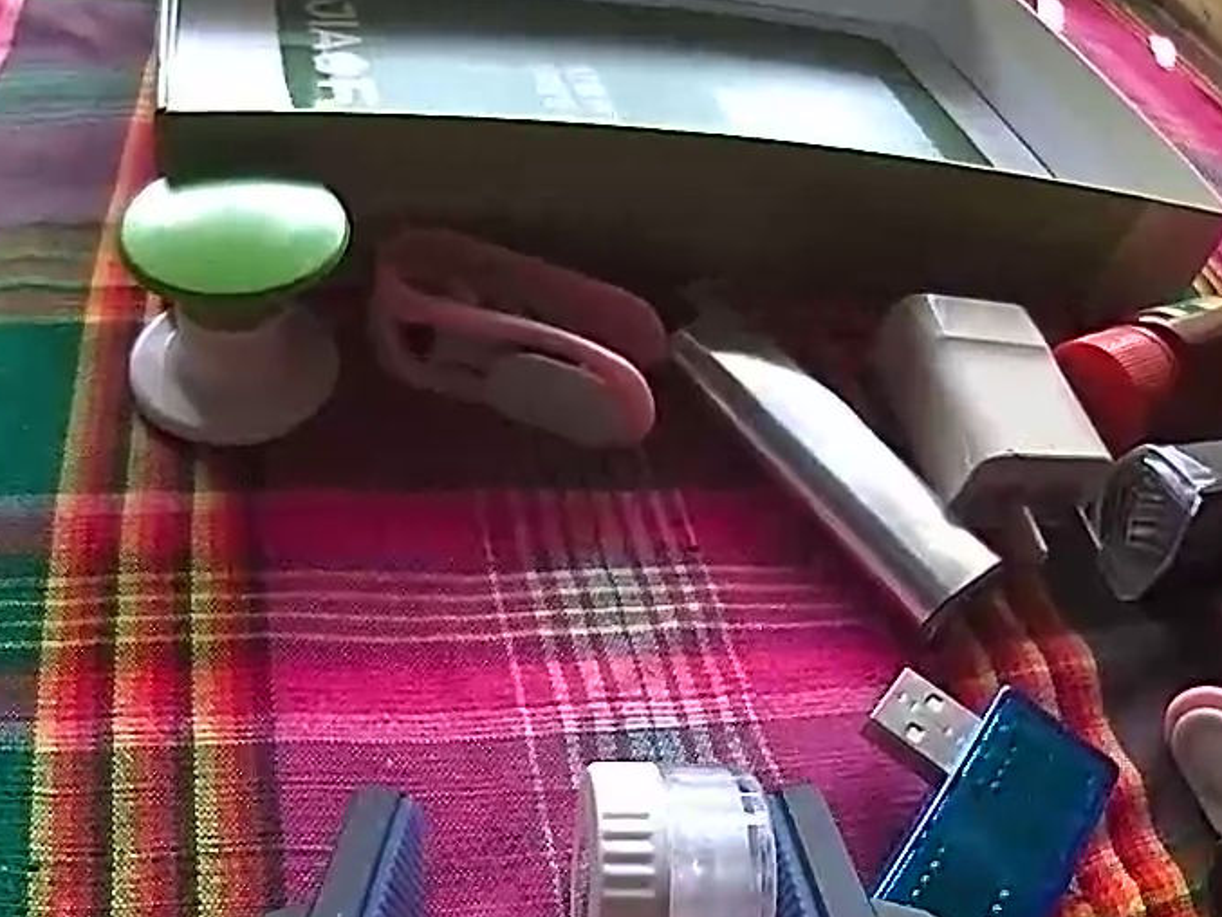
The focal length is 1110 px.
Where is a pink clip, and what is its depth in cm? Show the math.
Pixel: (538, 342)
Endpoints: (374, 286), (648, 382)
Size in the image = √((648 − 374)² + (382 − 286)²) = 290 px
Actual size ≈ 4.5 cm
Depth = focal length × actual size / size in the image = 1110 × 4.5 / 290 = 17.2 cm
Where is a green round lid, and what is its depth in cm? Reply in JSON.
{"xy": [186, 235], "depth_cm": 14.5}
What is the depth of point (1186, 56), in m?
0.451
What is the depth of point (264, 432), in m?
0.163
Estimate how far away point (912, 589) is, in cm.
16.3
